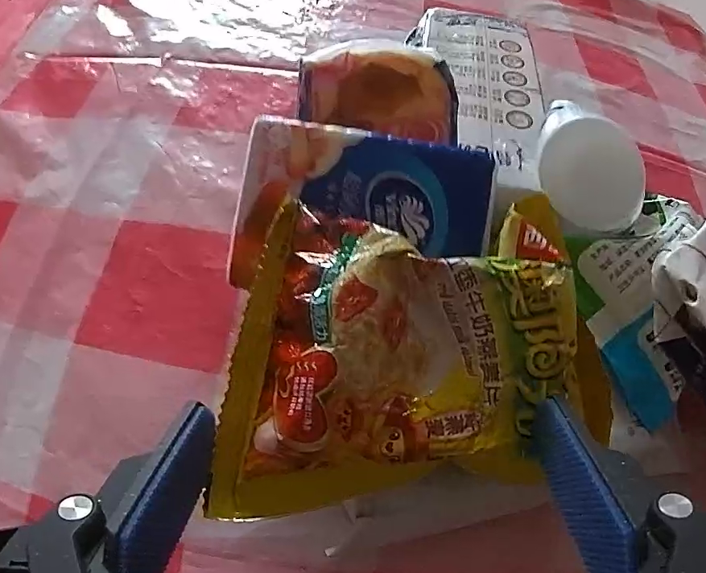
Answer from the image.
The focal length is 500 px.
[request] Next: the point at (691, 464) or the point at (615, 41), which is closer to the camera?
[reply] The point at (691, 464).
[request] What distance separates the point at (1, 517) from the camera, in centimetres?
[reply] 12.2 centimeters.
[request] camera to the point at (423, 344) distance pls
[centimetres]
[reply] 11.4 centimeters.
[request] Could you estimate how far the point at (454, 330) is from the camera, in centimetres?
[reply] 11.5 centimeters.
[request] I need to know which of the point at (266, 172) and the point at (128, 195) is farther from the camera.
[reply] The point at (128, 195).
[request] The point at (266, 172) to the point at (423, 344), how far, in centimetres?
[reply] 6.8 centimeters.
